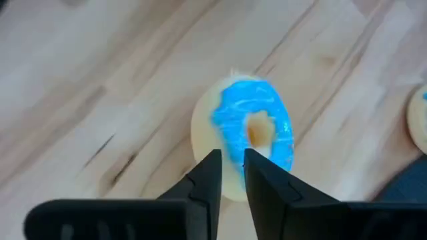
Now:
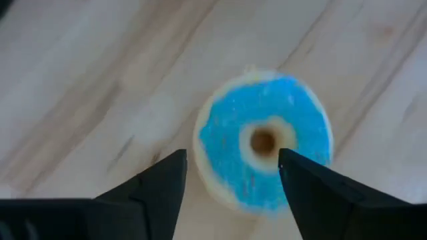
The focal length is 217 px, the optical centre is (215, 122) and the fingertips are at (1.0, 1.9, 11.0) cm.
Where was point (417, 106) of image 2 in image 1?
[351, 119]
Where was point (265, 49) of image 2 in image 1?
[236, 63]
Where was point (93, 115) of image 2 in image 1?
[73, 115]
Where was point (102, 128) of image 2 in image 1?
[81, 128]
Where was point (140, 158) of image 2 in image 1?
[115, 158]
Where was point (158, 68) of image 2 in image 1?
[141, 73]
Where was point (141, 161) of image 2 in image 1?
[116, 161]
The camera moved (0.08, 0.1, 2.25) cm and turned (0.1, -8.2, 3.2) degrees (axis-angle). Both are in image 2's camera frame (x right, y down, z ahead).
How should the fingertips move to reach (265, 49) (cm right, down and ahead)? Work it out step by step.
Match in image 1: (236, 63)
Lens distortion: small
With the camera's turn undone = (236, 63) rotated by (-0.1, 8.2, -3.2) degrees = (265, 60)
Parallax in y = 60 - 49 = 11 px
Pixels from centre = 60 - 122 = -62 px
Depth = (focal length * move down - pixels from centre * move ahead) / parallax = (217 * 0.1 - (-62) * 2.25) / 11 = (21.7 - (-139.5)) / 11 = 161.2 / 11 = 14.7 cm
Right of the camera = (x - centre x) * depth / focal length = (265 - 215) * 14.7 / 217 = 3.4 cm
Down from the camera = (y - centre y) * depth / focal length = (49 - 122) * 14.7 / 217 = -4.9 cm
From the fingertips = (right, down, depth) - fingertips = (3.4, -4.9, 14.7) - (1.0, 1.9, 11.0) = (2.4, -6.8, 3.7) cm
Between the fingers? no
